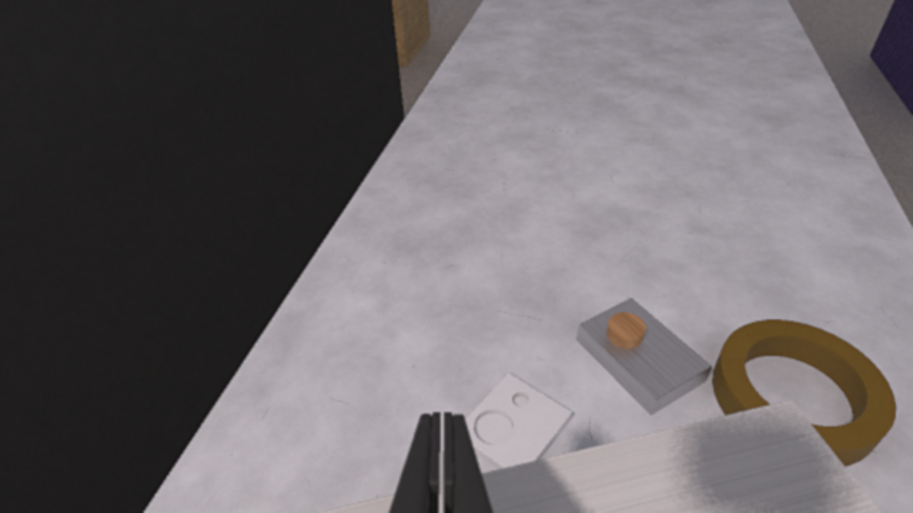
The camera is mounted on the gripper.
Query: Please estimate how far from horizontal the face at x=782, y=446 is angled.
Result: About 0°.
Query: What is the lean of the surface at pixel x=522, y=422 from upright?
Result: About 90°.
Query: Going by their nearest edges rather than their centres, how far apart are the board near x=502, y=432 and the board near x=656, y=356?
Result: About 5 cm.
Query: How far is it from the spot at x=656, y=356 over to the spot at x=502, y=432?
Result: About 13 cm.
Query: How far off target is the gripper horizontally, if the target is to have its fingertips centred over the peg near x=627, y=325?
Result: About 23 cm.
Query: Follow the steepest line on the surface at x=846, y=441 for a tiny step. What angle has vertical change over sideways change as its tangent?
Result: About 2°.
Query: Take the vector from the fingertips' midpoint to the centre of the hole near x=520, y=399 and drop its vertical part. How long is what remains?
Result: About 15 cm.
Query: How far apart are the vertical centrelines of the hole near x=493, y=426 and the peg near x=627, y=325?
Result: About 13 cm.
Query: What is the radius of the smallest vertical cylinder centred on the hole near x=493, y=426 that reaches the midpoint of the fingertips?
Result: About 12 cm.
